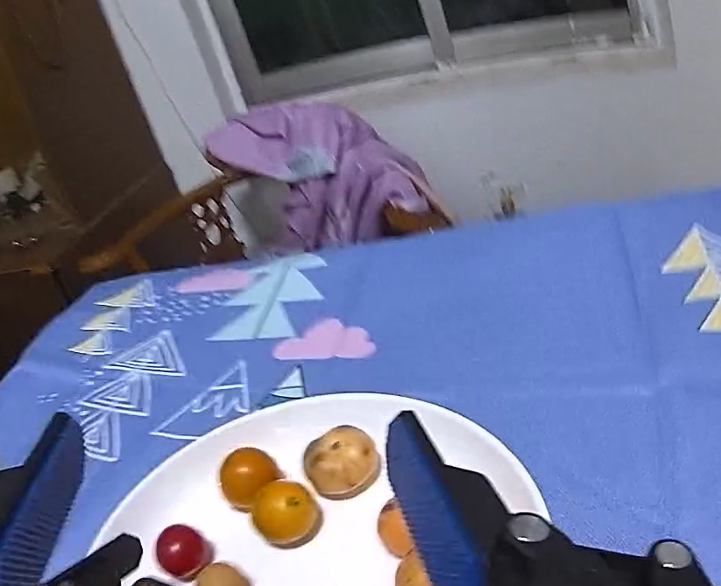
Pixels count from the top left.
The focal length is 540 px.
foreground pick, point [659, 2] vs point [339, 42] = point [659, 2]
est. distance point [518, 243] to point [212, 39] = 1.1m
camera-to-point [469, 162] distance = 1.3m
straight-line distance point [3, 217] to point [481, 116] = 1.4m
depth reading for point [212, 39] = 1.3m
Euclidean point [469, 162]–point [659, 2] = 0.7m
